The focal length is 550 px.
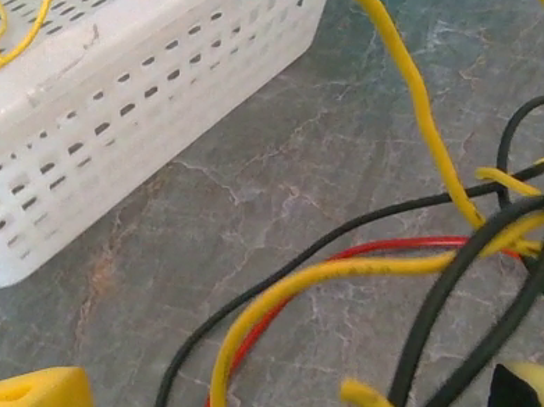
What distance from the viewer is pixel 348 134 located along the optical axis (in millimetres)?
251

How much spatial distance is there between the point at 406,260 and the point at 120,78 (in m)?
0.12

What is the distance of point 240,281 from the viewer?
0.21 metres

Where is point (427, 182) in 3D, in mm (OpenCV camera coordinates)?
(66, -9, 231)

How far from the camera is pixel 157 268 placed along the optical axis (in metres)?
0.22

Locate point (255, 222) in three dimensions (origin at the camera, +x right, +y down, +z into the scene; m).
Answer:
(-0.007, 0.008, 0.226)

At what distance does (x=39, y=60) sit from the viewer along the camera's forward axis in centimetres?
12.8

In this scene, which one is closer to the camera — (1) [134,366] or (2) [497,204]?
(1) [134,366]

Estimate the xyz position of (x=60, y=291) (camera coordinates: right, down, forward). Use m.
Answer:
(-0.082, 0.034, 0.214)

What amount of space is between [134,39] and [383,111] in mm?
148

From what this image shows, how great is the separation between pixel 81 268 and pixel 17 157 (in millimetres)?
75

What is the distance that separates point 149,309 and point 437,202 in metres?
0.12

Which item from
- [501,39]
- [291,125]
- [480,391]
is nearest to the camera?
[480,391]

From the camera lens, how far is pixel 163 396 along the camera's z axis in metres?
0.18

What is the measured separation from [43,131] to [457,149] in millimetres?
170

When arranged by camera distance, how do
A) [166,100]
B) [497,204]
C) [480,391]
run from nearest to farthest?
1. [480,391]
2. [166,100]
3. [497,204]

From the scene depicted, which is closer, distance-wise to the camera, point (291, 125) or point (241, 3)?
point (241, 3)

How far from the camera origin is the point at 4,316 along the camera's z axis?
0.688 ft

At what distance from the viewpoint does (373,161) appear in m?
0.24

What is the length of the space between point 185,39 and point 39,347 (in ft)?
0.40

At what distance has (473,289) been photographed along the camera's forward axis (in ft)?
0.66

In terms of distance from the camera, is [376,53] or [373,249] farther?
[376,53]

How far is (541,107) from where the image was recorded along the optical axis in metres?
0.25
